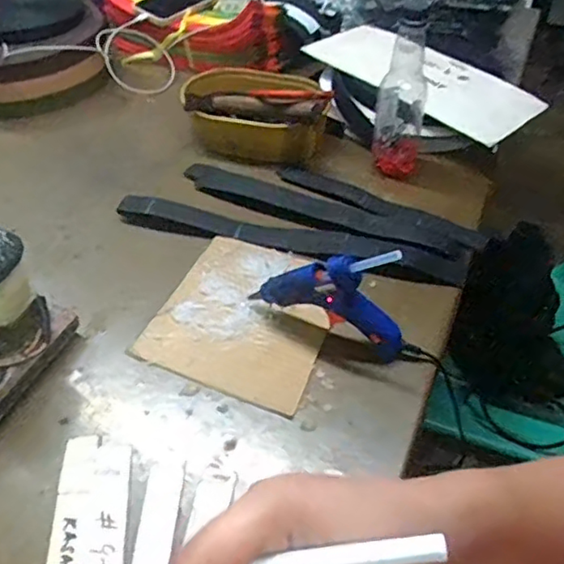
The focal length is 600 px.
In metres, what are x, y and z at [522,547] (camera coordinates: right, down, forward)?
(0.113, 0.124, 0.288)

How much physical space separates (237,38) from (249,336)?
0.485 metres

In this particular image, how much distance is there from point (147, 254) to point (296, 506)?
45.2 cm

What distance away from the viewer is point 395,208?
0.670 m

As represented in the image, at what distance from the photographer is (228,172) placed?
28.46 inches

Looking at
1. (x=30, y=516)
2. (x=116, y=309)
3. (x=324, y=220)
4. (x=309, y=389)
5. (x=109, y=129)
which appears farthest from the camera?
(x=109, y=129)

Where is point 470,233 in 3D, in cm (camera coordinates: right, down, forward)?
(20.7, -5.3, 65.3)

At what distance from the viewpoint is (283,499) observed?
8.97 inches

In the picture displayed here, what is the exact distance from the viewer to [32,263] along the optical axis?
2.073 ft

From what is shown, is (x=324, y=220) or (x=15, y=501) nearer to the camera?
(x=15, y=501)

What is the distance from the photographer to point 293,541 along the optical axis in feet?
0.742

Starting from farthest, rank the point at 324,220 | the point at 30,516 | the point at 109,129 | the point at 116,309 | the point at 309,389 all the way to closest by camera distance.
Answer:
the point at 109,129
the point at 324,220
the point at 116,309
the point at 309,389
the point at 30,516

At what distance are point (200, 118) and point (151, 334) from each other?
30.2 centimetres

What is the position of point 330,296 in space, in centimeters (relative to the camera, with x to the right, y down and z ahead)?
(4.1, 1.2, 51.6)

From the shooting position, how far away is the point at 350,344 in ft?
1.824

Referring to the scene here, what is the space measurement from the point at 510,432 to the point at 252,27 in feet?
2.167

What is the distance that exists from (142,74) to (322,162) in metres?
0.377

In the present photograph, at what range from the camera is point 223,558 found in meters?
0.215

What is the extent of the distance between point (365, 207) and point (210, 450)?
33.2 centimetres

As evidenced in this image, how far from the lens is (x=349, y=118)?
784mm

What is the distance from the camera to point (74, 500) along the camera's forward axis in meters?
0.457

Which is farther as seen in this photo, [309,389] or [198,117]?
[198,117]

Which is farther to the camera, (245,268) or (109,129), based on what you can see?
(109,129)
